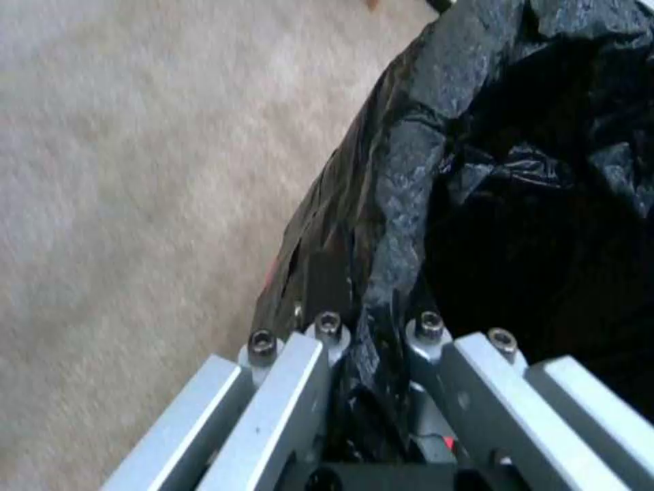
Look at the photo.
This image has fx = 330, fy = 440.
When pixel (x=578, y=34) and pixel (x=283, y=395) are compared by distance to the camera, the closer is pixel (x=283, y=395).
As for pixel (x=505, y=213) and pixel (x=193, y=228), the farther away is pixel (x=193, y=228).
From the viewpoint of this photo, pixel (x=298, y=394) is 73 mm away.
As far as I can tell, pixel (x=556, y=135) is 179 mm from the camera.
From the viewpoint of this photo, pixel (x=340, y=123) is 612 mm away.
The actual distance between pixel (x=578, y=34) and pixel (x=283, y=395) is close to 173 mm.
